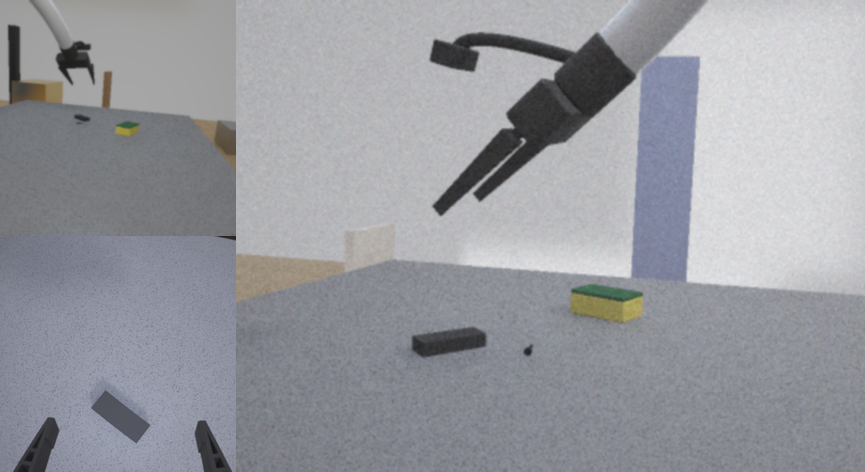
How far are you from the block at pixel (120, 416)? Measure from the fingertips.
Something like 5.8 inches.
